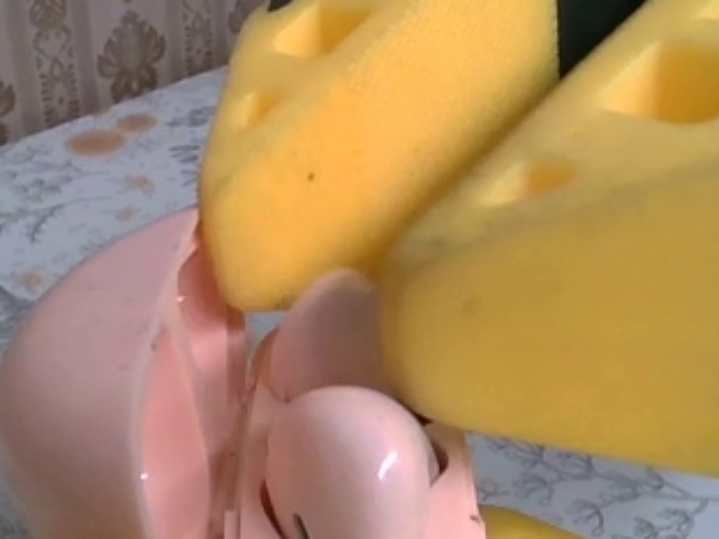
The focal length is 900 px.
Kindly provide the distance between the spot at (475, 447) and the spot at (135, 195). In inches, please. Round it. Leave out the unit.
11
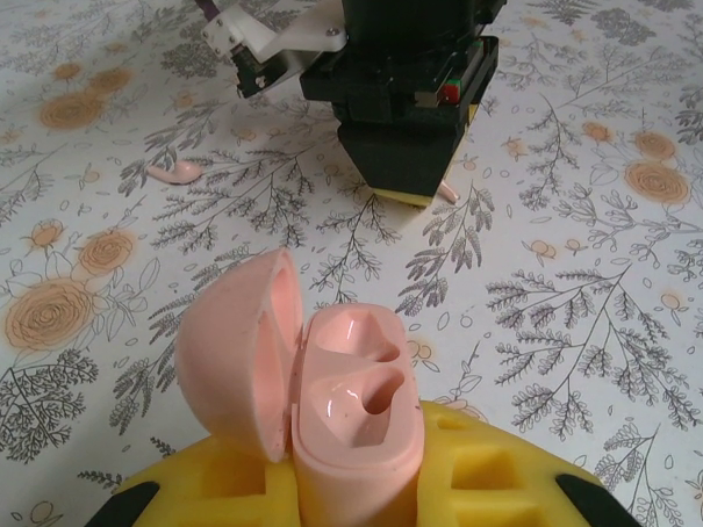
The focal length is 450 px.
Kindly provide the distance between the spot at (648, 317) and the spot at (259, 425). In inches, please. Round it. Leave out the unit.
9
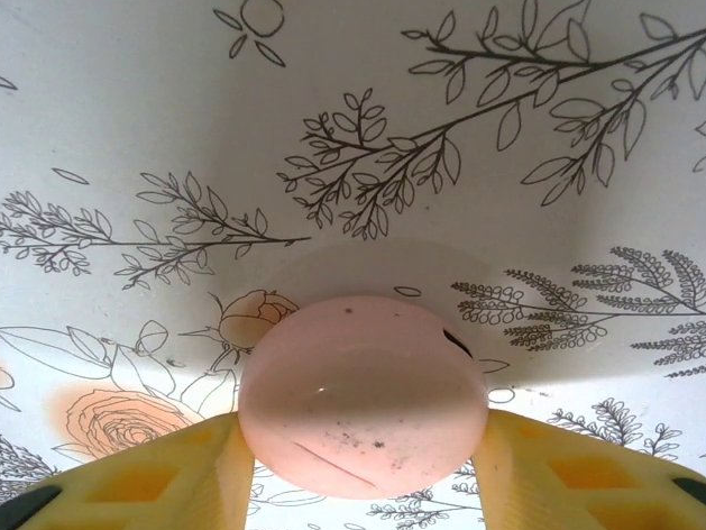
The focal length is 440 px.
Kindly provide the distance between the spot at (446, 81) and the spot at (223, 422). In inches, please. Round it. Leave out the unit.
3
